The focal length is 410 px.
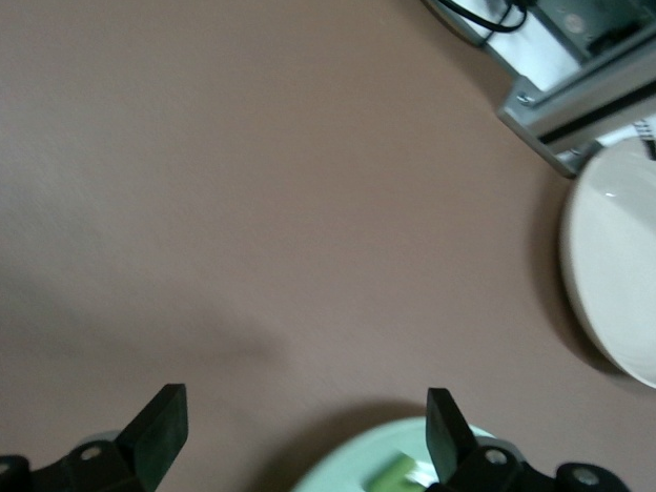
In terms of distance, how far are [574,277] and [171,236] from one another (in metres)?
0.278

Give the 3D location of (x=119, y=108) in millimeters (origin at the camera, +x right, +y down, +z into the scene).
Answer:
(-114, -75, 223)

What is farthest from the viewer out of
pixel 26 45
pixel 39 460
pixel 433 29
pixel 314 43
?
pixel 433 29

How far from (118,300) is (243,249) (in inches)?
2.73

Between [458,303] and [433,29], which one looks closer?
[458,303]

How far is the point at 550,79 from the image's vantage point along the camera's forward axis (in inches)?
13.48

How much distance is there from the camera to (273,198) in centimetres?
24.6

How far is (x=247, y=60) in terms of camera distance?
254mm

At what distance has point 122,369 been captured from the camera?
0.671 ft

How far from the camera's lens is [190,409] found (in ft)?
0.696

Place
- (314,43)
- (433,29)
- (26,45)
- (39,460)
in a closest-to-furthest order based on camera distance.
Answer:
(39,460), (26,45), (314,43), (433,29)

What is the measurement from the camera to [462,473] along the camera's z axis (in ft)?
0.311

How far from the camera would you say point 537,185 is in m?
0.324

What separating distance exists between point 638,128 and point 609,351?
209 millimetres

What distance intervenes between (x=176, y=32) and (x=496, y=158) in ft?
0.783

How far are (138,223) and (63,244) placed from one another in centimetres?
3.6

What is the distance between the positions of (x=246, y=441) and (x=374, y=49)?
0.872 ft

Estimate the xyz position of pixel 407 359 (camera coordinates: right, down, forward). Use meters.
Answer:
(0.051, 0.073, 0.260)

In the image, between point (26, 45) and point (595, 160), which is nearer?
point (26, 45)

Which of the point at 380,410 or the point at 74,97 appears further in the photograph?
the point at 380,410

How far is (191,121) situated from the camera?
0.236m

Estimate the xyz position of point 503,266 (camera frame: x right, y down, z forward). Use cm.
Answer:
(13.0, 1.5, 29.9)

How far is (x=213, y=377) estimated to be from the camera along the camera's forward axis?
21.8cm
